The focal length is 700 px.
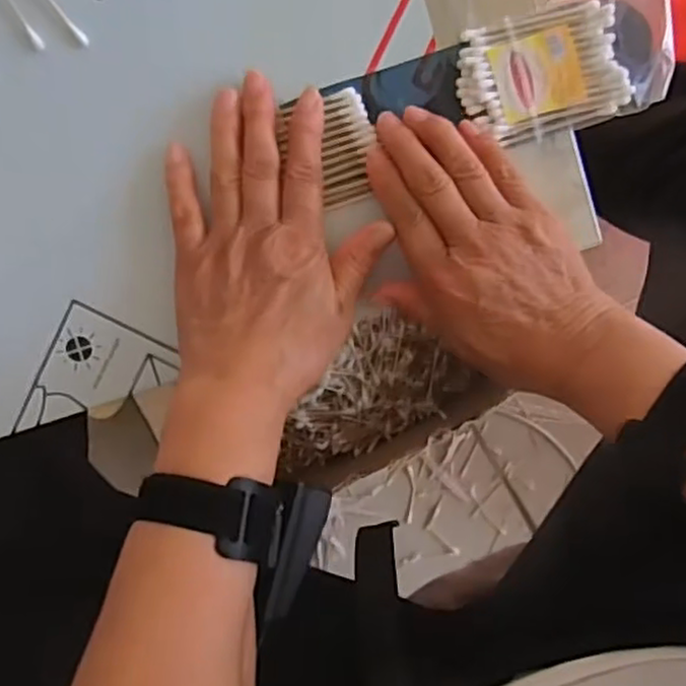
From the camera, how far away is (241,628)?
0.304 m

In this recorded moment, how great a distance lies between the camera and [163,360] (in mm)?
396

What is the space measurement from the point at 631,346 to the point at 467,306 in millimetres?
79

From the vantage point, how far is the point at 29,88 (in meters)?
0.381

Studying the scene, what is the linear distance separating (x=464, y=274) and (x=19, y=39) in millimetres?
260

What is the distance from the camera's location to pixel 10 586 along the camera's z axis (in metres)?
0.420

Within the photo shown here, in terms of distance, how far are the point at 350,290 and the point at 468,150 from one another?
9.2cm

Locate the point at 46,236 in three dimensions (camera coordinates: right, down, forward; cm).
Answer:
(-16.0, -5.7, 39.3)

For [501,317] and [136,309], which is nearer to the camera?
[501,317]

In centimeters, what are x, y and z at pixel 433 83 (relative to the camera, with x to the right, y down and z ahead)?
(5.0, -13.9, 37.7)

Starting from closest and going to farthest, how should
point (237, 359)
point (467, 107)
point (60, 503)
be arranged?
point (237, 359)
point (467, 107)
point (60, 503)

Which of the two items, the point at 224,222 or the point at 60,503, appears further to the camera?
the point at 60,503

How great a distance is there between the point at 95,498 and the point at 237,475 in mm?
171

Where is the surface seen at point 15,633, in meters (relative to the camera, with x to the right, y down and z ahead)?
(-0.187, 0.168, 0.414)

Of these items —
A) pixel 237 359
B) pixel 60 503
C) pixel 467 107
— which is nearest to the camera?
pixel 237 359

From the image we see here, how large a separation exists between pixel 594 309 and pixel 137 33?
0.913 ft

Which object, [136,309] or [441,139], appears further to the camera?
[136,309]

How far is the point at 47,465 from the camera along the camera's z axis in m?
0.436

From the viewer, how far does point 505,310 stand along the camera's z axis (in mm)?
337

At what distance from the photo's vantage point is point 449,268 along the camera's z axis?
1.117ft

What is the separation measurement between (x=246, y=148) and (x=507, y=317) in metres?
0.160

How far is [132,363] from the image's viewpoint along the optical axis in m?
0.397

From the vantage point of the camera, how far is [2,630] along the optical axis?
41.2cm
